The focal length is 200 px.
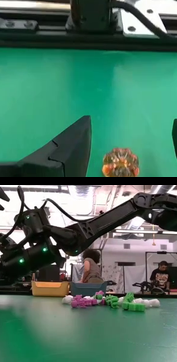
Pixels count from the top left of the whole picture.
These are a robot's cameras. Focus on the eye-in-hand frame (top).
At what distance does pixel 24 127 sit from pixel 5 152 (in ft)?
0.071

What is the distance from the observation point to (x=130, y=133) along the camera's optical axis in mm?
139

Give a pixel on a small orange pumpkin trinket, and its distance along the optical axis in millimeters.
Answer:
(120, 166), 116 millimeters

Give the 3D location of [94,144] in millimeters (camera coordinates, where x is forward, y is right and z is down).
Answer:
(135, 4, 39)

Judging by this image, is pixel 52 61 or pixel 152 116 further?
pixel 52 61

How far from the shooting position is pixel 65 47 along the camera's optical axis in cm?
22.4

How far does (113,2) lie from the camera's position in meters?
0.199

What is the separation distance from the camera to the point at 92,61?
8.15 inches

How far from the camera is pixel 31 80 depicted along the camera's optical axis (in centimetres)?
18.8

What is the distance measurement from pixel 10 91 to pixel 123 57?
0.115 metres

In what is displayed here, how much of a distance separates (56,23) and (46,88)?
0.386ft

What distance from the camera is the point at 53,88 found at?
180 millimetres

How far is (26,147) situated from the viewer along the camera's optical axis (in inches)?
5.41

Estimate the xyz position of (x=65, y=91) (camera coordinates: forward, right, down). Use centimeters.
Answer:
(17.6, -2.0, 0.3)

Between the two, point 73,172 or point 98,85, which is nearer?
point 73,172

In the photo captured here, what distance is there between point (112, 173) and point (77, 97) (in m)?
0.074

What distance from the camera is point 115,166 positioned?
0.116 m
